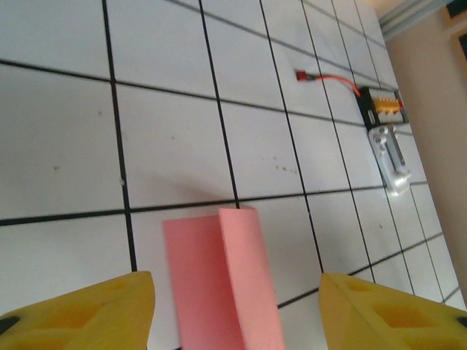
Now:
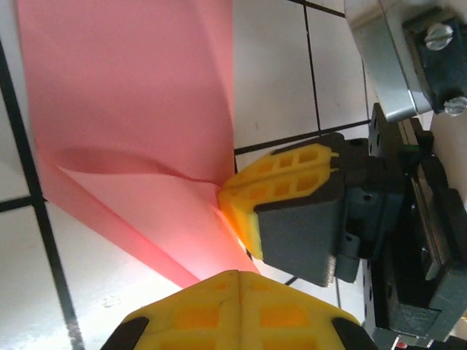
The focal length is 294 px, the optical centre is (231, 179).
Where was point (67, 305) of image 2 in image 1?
out of view
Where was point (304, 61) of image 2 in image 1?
[308, 235]
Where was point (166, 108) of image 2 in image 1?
[216, 293]
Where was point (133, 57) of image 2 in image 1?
[198, 266]
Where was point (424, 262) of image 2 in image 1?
out of view
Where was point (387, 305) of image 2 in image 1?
out of view
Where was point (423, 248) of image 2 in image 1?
out of view
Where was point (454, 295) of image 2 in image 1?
out of view
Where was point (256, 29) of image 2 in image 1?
[272, 224]
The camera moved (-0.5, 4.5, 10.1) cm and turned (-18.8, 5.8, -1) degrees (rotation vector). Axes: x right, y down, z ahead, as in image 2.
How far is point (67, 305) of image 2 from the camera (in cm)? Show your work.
Same point in image 1: out of view, so can't triangulate
Depth ≈ 11.3 cm
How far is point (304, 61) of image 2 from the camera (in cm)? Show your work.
Same point in image 1: (308, 235)
Lens distortion: small
With the camera's turn undone = (308, 235) rotated by (18.8, -5.8, 1) degrees = (276, 138)
Parallax in y = 138 - 61 = 77 px
Pixels from centre = 138 - 179 = -41 px
Depth = (focal length · move down - pixels from centre · move ahead) / parallax = (294 · 4.5 - (-41) · 10.1) / 77 = (1323 - (-414.1)) / 77 = 1737.1 / 77 = 22.6 cm
